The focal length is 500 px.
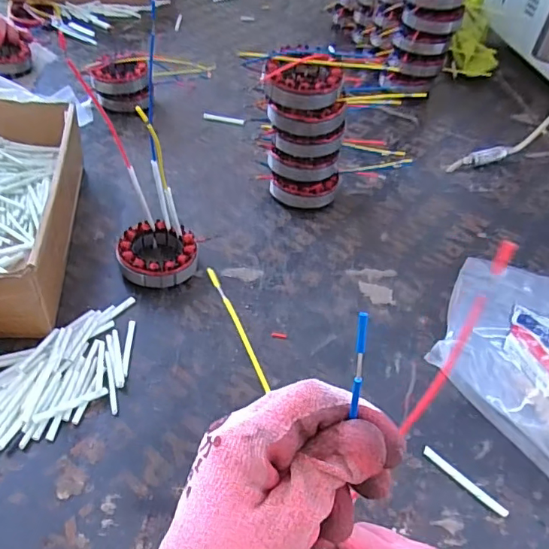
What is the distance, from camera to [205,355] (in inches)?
18.64

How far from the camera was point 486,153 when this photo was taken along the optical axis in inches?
29.95

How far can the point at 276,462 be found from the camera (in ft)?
0.66

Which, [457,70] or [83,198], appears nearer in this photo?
[83,198]

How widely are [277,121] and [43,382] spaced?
39.0 cm

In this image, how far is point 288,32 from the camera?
1068 mm

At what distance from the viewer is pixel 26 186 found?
0.61 meters

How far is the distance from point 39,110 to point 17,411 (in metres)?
0.40

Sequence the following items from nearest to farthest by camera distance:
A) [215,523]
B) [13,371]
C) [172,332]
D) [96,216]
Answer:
[215,523] → [13,371] → [172,332] → [96,216]

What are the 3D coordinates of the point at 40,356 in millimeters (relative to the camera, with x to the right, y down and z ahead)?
(-214, 74, 430)

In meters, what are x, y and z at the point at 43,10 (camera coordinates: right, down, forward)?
(-0.464, -0.524, 1.026)

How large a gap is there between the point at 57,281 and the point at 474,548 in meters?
0.44

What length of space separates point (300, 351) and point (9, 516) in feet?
0.95

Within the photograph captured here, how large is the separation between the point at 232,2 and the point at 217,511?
119.3 cm

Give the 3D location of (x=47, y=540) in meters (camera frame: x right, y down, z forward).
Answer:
(-0.165, 0.194, 0.330)

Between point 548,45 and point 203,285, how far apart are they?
60.9cm

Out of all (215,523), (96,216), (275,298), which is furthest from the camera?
(96,216)

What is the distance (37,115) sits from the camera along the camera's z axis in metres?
0.62

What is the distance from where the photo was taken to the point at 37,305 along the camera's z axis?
0.43 m

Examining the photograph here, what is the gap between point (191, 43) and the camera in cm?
100.2

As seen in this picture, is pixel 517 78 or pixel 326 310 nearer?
pixel 326 310

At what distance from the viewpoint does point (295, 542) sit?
0.19 meters
